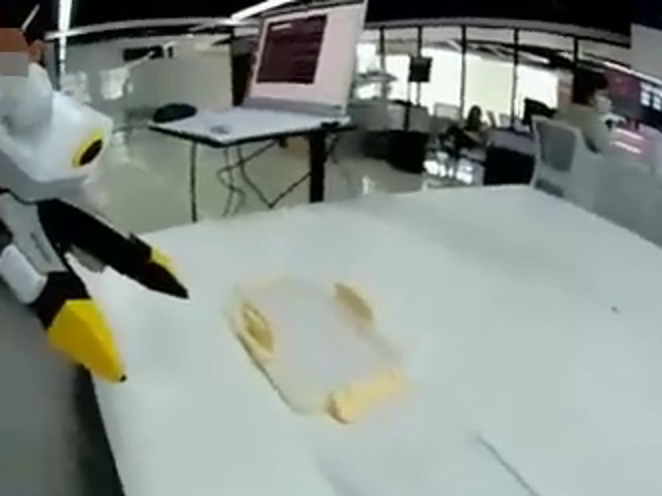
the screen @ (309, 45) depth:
0.799 metres
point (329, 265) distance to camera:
0.529 metres
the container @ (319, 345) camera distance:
0.364 metres
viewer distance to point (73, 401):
0.263 metres
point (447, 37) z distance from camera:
5.514 metres
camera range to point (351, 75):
0.730 metres
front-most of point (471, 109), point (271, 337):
Point (271, 337)
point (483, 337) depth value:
0.403 metres
